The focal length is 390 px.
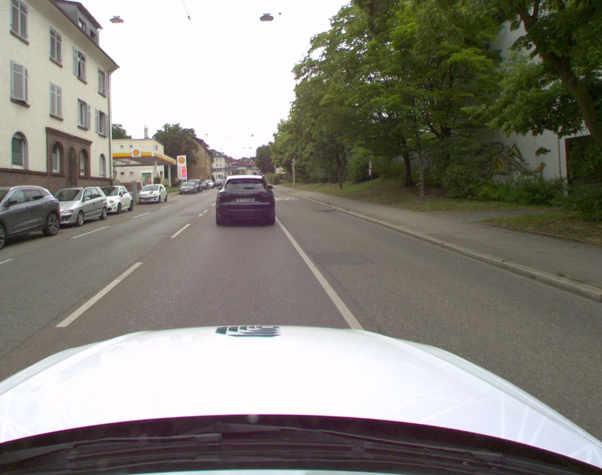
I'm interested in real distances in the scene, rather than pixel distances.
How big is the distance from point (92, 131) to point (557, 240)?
25887 mm

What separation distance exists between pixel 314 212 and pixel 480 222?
7379 mm

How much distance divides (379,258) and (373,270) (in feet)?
3.08

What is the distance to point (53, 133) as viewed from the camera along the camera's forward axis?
18.9 metres

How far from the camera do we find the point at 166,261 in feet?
23.4

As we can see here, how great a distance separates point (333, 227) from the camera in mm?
12246

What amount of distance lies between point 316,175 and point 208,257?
45928mm

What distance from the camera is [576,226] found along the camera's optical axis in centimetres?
938

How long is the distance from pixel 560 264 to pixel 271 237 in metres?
5.84

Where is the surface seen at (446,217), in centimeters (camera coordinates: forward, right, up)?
(1303, 440, 69)

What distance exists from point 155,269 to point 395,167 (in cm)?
2312

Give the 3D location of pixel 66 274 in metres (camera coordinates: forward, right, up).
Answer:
(6.29, -4.00, -0.65)

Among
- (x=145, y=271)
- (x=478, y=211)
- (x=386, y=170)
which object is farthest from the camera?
(x=386, y=170)

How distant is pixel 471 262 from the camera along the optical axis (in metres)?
7.50

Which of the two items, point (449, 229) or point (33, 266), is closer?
point (33, 266)

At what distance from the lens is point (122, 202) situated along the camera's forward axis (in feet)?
64.1

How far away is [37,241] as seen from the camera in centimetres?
1041

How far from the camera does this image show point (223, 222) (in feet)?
41.1

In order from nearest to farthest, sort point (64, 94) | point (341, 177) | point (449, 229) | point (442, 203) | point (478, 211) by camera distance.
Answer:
point (449, 229) < point (478, 211) < point (442, 203) < point (64, 94) < point (341, 177)

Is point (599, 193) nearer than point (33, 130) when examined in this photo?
Yes

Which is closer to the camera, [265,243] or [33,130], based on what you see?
[265,243]

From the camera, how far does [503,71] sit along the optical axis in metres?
12.3

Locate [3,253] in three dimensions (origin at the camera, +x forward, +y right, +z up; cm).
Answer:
(851, -711, -43)
